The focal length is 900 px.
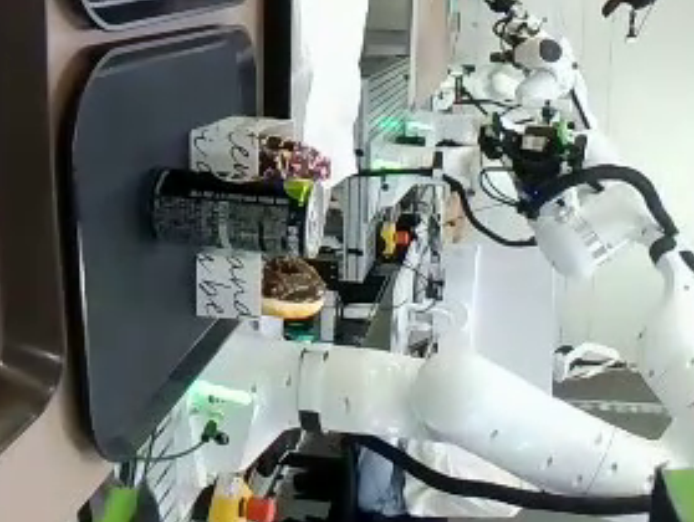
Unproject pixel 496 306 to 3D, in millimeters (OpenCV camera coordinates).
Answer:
(407, 128, 2439)

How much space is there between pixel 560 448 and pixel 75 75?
2.384ft

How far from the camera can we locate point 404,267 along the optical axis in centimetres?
249.5

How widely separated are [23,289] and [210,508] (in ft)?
2.861

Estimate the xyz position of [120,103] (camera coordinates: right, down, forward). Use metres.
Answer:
(-0.141, -0.097, 0.542)

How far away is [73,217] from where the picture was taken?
489 mm

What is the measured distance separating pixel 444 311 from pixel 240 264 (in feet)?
5.949

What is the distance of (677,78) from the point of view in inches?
138.24

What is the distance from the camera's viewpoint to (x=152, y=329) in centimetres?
62.4

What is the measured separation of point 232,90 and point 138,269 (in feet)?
0.751

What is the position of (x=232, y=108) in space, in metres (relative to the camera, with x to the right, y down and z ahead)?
(-0.098, -0.130, 0.760)

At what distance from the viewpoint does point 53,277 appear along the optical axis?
0.431 meters

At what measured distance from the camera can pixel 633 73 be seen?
140.33 inches

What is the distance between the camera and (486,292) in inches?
95.92

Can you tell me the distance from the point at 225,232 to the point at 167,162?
0.217 feet

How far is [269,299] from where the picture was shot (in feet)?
2.372

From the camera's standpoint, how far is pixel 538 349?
8.005ft
